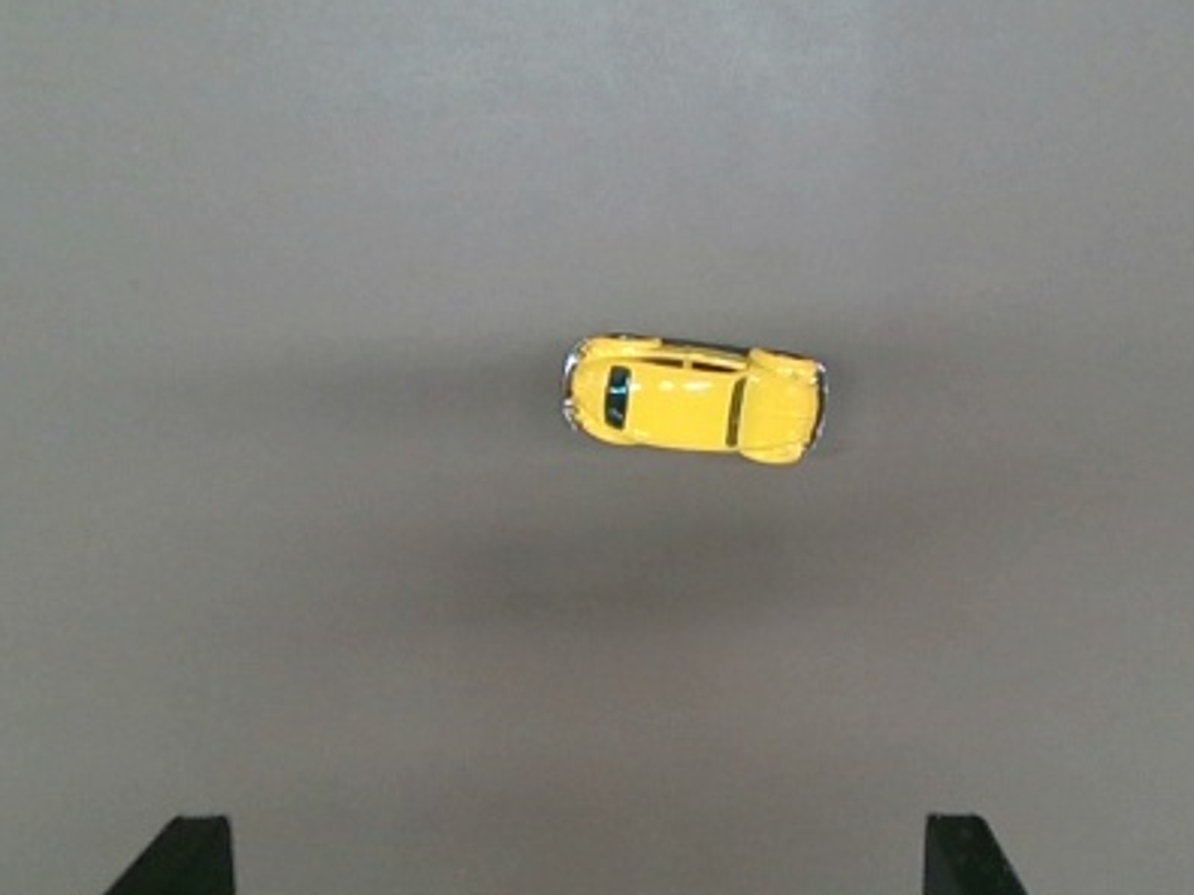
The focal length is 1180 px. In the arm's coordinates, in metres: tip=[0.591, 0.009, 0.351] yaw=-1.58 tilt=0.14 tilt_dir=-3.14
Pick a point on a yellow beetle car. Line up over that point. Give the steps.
Yellow beetle car: pixel (636, 391)
Going straight down, the gripper lands at: (628, 362)
Gap right in the image ≈ 0.002 m
Gap up in the image ≈ -0.012 m
Image right, in the arm's axes = (cos(yaw), sin(yaw)) = (cos(-1.58), sin(-1.58)) = (-0.009, -1.000)
Image up, in the arm's axes = (-sin(yaw), cos(yaw)) = (1.000, -0.009)
Move = gap right × image right + gap up × image up = 0.002 × (-0.009, -1.000) + (-0.012) × (1.000, -0.009) = (-0.012, -0.002) m
Target = tip + move = (0.591, 0.009) + (-0.012, -0.002) = (0.579, 0.007) m
Distance to move = √((-0.012)² + (-0.002)²) = 0.012 m
Lined up already (within 0.02 m)? 0.012 < 0.02, so yes
